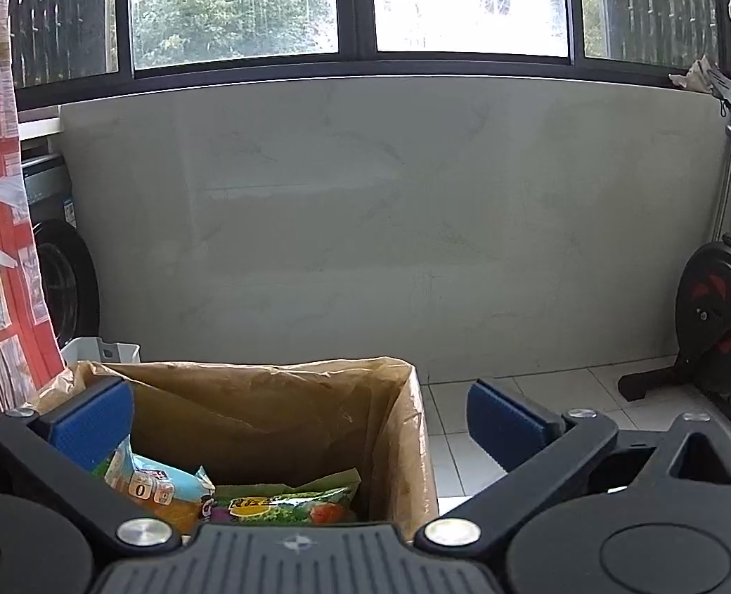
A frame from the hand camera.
Q: Estimate the real-world distance between the spot at pixel (713, 167) and the blue-and-orange packet seen at (152, 482). Answer in a sentence.
A: The blue-and-orange packet seen at (152, 482) lies at a distance from the spot at pixel (713, 167) of about 1.95 meters.
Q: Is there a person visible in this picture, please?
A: No, nobody is visible.
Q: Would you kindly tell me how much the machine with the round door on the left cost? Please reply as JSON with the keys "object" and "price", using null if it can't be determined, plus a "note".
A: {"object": "machine with the round door", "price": null, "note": "The price can't be told from the photo."}
Q: So which is further, the blue-and-orange packet seen at (152, 482) or the spot at pixel (713, 167)? Answer in a sentence.
A: As for the blue-and-orange packet seen at (152, 482) and the spot at pixel (713, 167), the farther away is the spot at pixel (713, 167).
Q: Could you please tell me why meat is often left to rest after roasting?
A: Resting lets the juices settle back into the meat, so less is lost when it is carved.
Q: Give the 3D distance separating the spot at pixel (398, 240) and the spot at pixel (444, 363). Answer in a sentence.
A: The spot at pixel (398, 240) and the spot at pixel (444, 363) are 0.47 meters apart.
Q: Distance of the spot at pixel (444, 363) from the lens? Answer in a sentence.
A: Measured from the camera, the spot at pixel (444, 363) is 1.76 meters away.
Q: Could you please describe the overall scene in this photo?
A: A dark gripper with two blue-padded fingers is held over an open bag or box lined with brown paper, which has some colourful packets inside. Behind it are a pale wall and a tiled floor, with a row of dark-framed windows above. A front-loading machine with a round door is partly visible on the left, and dark exercise-type equipment stands on the right.
